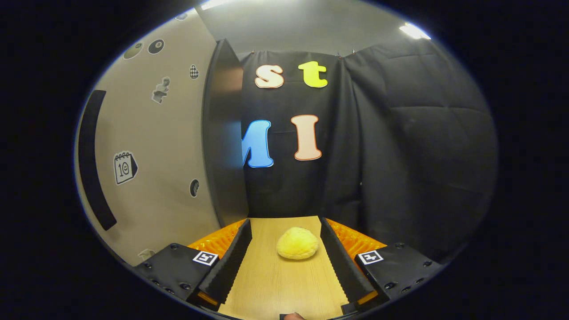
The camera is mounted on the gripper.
Work out how far the point at 308,243 is from the camera's viewpoint. Round it. Tell me briefly.
=> Looks like 41cm.
Give me the difference in range between the point at 307,84 and the point at 230,156, the first being farther. Round it. Tell me briefly.
=> Roughly 32cm.
What's the camera depth reading for the point at 294,106? Round it. Tell me briefly.
=> 79cm, roughly.
distance from camera to the point at 320,58? Round it. Answer in a sentence.
=> I'd say 79cm.
